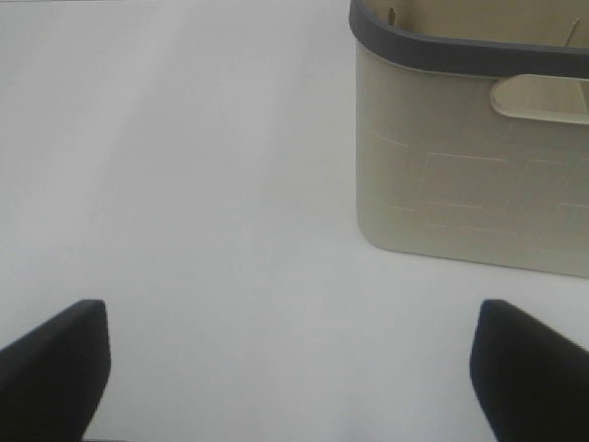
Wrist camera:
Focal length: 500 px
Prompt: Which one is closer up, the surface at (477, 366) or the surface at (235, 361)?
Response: the surface at (477, 366)

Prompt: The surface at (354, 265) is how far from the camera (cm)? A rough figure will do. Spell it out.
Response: forty centimetres

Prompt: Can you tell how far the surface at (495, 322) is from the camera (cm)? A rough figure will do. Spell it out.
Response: eleven centimetres

